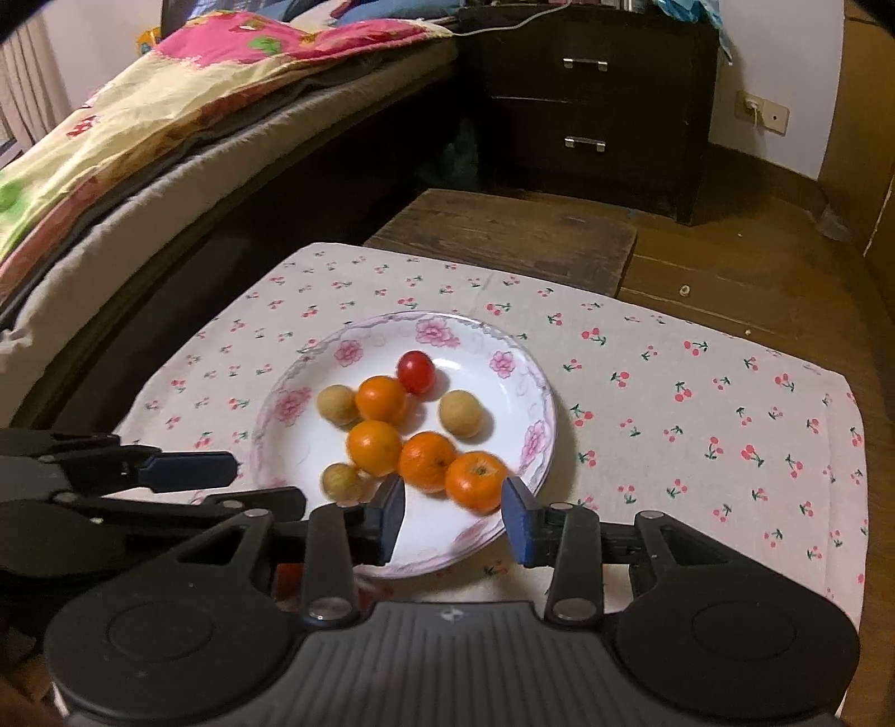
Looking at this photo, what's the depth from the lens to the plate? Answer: 284 mm.
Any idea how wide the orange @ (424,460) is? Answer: 27 mm.
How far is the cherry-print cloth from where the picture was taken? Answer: 232 mm.
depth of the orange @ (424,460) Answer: 221 mm.
